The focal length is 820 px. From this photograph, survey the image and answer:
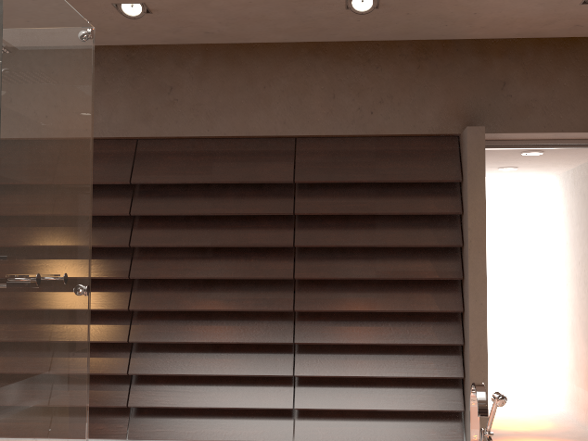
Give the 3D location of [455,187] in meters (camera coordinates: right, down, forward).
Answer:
(0.96, -0.19, 4.87)

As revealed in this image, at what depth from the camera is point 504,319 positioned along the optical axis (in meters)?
5.07

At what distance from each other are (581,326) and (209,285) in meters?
2.29

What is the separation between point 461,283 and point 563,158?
3.43ft

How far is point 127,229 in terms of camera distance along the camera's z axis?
4.96 metres

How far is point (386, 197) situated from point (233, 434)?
1.65m

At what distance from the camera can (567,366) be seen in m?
5.03

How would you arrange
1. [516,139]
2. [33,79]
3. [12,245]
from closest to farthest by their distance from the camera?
[12,245]
[33,79]
[516,139]

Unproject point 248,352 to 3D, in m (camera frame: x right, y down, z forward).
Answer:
(-0.27, 0.78, 4.88)

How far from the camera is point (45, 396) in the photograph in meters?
2.86

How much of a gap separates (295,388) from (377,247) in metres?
0.96

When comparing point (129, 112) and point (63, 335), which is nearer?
point (63, 335)

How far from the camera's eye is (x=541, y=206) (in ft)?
16.7

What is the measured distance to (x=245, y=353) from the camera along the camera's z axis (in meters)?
4.87

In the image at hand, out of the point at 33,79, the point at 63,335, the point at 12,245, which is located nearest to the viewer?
the point at 12,245

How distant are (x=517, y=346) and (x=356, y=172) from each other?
147cm

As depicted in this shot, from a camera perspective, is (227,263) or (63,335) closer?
(63,335)

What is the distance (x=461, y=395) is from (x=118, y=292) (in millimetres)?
2112

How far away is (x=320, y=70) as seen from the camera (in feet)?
16.3

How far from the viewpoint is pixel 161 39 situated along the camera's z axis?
4673 mm

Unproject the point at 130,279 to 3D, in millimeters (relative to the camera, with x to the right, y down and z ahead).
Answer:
(-992, 357, 4984)

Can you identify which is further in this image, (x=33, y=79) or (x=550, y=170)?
(x=550, y=170)

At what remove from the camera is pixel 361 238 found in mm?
4823
